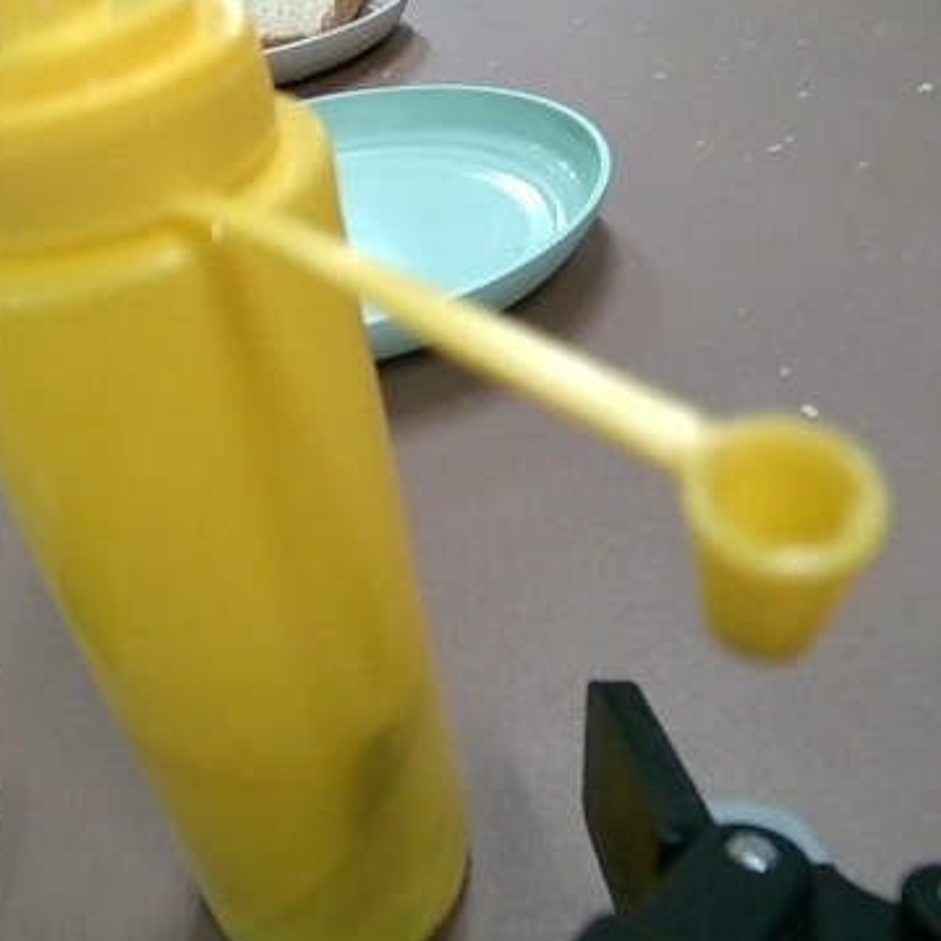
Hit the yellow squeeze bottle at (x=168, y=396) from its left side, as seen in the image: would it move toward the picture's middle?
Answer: yes
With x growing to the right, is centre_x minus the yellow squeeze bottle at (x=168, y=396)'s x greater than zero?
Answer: yes
